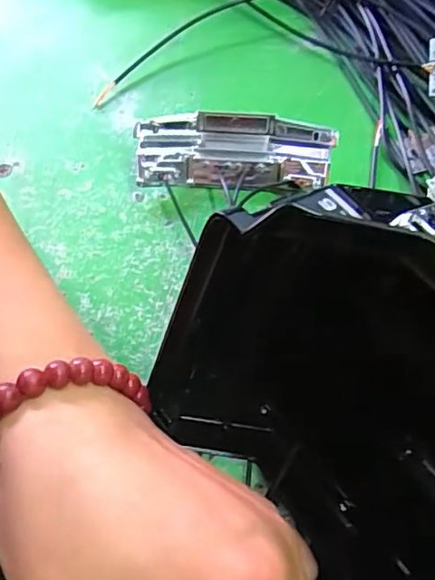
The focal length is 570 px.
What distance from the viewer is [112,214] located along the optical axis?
0.292m

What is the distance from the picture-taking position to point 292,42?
35.6 centimetres

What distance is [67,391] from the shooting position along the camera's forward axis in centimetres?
16.4

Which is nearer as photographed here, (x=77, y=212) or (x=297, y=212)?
(x=297, y=212)

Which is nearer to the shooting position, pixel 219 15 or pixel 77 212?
pixel 77 212

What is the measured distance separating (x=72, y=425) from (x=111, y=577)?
4.0 cm

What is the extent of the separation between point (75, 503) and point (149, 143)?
197mm

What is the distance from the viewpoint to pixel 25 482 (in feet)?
0.476

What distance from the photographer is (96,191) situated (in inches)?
11.84

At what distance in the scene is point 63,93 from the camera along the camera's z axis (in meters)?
0.335

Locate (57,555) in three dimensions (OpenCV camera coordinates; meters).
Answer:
(-0.039, 0.065, 0.137)

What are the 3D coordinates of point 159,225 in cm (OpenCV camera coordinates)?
(-2.9, -3.3, 28.8)

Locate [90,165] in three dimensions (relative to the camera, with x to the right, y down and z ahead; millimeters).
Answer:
(-70, -68, 310)

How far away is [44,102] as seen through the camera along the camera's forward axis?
0.332 metres

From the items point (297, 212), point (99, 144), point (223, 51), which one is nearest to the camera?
point (297, 212)

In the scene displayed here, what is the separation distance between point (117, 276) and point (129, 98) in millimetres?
123

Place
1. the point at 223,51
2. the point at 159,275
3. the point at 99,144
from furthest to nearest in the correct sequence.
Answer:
1. the point at 223,51
2. the point at 99,144
3. the point at 159,275

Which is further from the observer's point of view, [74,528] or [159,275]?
[159,275]

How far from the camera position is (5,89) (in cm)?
34.0

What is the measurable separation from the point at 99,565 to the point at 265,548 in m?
0.042

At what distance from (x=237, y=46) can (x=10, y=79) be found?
0.141 m

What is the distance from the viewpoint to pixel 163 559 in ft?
0.444

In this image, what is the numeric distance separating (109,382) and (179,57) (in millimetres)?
242
